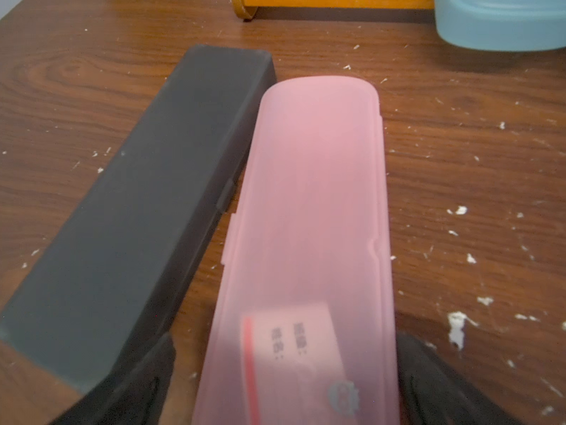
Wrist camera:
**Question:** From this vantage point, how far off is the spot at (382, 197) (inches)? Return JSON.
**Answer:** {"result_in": 4.8}

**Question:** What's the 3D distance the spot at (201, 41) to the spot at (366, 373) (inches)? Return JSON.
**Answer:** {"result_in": 11.9}

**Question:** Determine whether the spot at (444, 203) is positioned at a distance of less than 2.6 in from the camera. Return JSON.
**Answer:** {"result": false}

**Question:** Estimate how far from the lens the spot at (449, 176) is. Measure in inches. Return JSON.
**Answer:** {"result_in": 5.8}

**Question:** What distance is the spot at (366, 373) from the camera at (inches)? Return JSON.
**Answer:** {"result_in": 3.5}

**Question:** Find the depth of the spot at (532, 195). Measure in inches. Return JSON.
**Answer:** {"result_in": 5.4}

